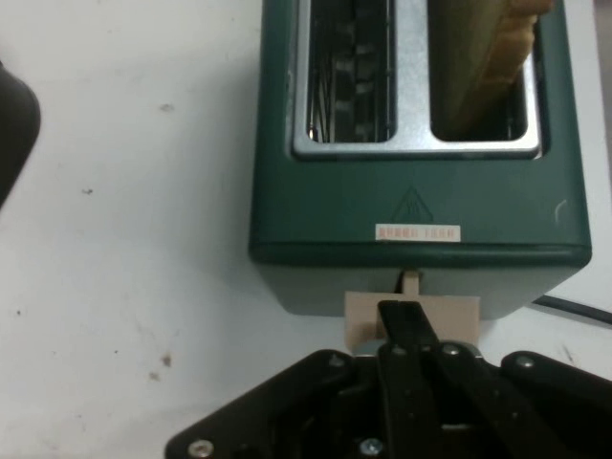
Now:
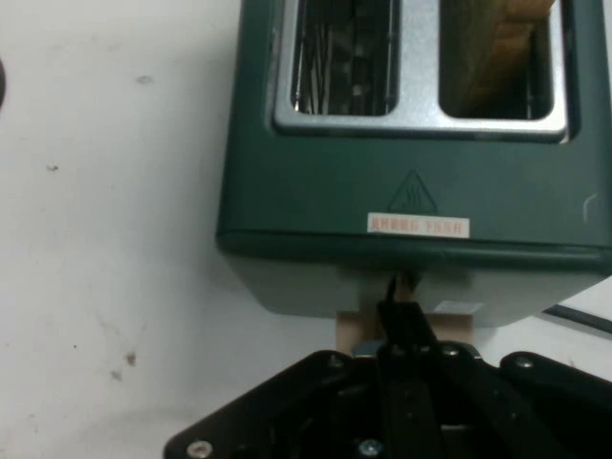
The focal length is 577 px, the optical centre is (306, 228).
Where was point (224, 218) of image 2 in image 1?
[254, 233]
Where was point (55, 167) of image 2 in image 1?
[90, 191]
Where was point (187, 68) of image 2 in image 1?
[205, 95]
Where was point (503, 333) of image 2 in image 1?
[502, 324]
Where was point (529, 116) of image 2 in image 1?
[509, 135]
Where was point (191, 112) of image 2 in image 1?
[210, 135]
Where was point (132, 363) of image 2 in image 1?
[168, 365]
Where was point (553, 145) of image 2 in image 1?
[528, 161]
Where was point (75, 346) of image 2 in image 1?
[115, 352]
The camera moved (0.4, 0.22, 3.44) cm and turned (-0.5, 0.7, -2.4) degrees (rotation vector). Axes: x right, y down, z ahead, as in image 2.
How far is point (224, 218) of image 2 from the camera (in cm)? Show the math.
In image 1: (254, 233)
Lens distortion: small
With the camera's turn undone = (254, 233) rotated by (0.5, -0.7, 2.4) degrees = (247, 226)
Shift in x = 247 - 224 = 23 px
Pixels from centre = 247 - 306 = -59 px
Depth = (focal length * move right - pixels from centre * move ahead) / shift = (577 * 0.4 - (-59) * 3.44) / 23 = (230.8 - (-202.96)) / 23 = 433.76 / 23 = 18.9 cm
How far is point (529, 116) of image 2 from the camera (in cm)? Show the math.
In image 1: (509, 135)
Lens distortion: small
With the camera's turn undone = (509, 135) rotated by (0.5, -0.7, 2.4) degrees = (505, 139)
Shift in x = 505 - 529 = -24 px
Pixels from centre = 505 - 306 = 199 px
Depth = (focal length * move right - pixels from centre * move ahead) / shift = (577 * 0.4 - 199 * 3.44) / (-24) = (230.8 - 684.56) / (-24) = -453.76 / (-24) = 18.9 cm
